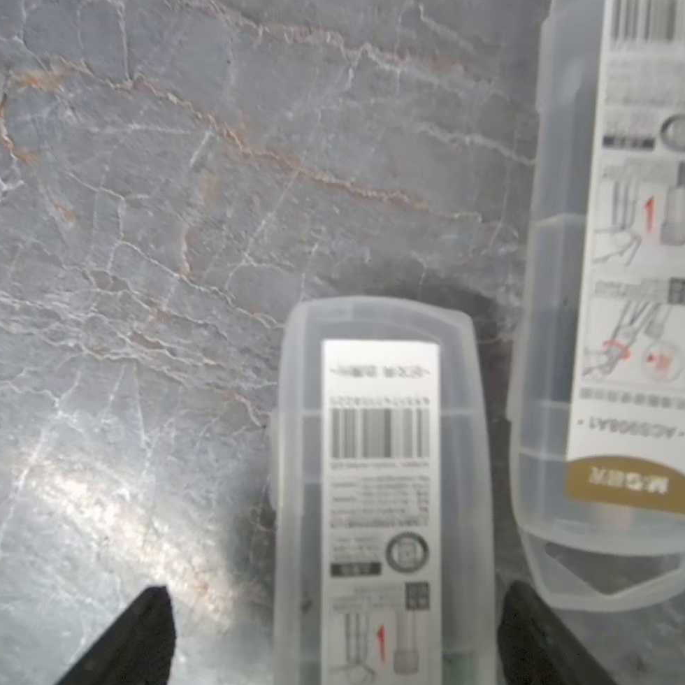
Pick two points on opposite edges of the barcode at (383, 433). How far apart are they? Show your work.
Real size ≈ 2.1 cm
Opposite edges: (330, 433), (428, 433)
Size in pixels = 428 - 330 = 98 px
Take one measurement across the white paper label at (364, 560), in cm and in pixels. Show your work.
Real size ≈ 2.5 cm
Opposite edges: (322, 560), (441, 561)
Size in pixels = √((441 - 322)² + (561 - 560)²) = 119 px
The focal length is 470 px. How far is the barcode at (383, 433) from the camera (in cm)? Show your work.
Distance from the camera = focal length · real size / size in pixels = 470 · 2.1 / 98 = 10.1 cm
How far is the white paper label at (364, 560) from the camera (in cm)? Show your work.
Distance from the camera = focal length · real size / size in pixels = 470 · 2.5 / 119 = 9.9 cm
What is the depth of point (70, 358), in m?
0.124
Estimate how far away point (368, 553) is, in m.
0.097
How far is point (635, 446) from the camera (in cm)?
9.5
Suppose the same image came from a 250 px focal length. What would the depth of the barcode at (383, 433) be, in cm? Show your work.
Distance from the camera = focal length · real size / size in pixels = 250 · 2.1 / 98 = 5.4 cm
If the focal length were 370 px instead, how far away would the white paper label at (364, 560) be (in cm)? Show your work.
Distance from the camera = focal length · real size / size in pixels = 370 · 2.5 / 119 = 7.8 cm
